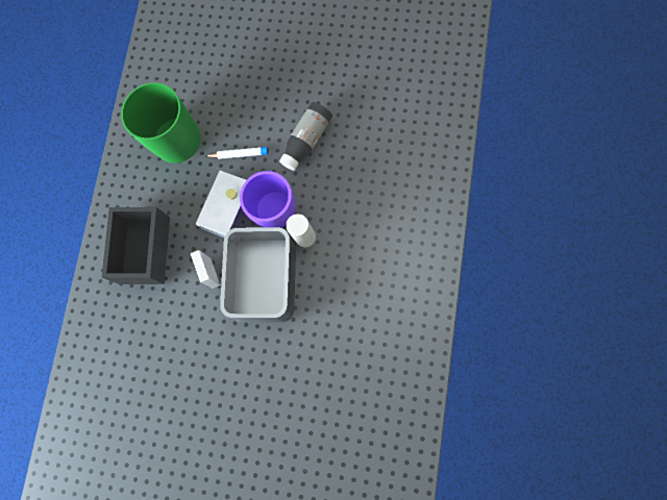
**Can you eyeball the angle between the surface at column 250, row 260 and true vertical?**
90 degrees

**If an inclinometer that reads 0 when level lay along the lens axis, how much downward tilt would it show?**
75 degrees

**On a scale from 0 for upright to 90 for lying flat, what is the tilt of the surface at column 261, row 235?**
3 degrees

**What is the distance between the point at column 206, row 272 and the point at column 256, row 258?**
9.6 cm

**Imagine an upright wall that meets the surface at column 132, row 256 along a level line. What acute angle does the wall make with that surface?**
90 degrees

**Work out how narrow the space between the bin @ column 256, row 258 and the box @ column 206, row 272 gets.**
2.0 cm

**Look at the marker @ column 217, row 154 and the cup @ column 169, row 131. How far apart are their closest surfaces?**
2.1 cm

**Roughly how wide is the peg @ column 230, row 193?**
1.8 cm

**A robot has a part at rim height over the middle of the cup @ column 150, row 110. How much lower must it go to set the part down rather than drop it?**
12.1 cm

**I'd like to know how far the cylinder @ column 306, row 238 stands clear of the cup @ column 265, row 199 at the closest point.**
1.3 cm

